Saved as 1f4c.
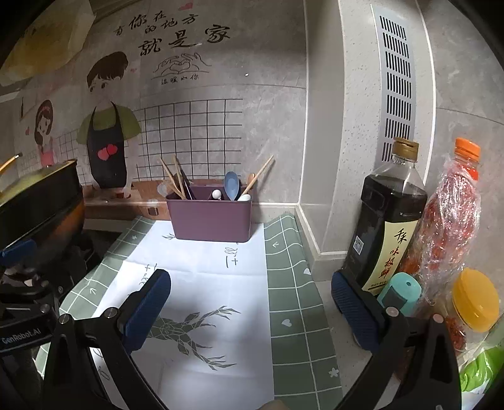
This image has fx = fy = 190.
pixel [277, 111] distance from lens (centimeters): 38.2
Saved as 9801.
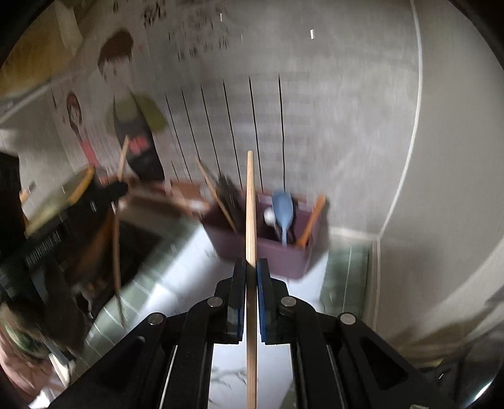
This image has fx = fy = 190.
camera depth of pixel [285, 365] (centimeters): 22.0
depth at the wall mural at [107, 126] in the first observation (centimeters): 37.9
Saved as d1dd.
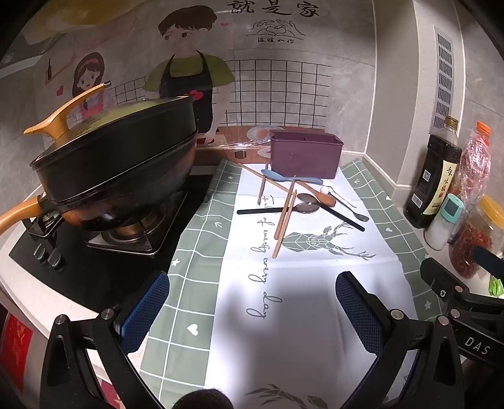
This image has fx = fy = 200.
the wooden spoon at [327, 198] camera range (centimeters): 40.7
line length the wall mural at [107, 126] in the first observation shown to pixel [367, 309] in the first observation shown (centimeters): 61.0
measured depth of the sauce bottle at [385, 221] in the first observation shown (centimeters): 17.8
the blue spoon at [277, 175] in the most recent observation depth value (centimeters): 49.4
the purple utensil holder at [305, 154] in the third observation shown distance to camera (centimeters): 46.3
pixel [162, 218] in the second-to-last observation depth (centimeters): 50.6
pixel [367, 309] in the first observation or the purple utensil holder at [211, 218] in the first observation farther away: purple utensil holder at [211, 218] in the first observation
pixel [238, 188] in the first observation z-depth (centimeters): 43.6
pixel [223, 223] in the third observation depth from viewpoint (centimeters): 35.0
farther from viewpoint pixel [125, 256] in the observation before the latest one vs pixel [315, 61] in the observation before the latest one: pixel [125, 256] in the observation before the latest one
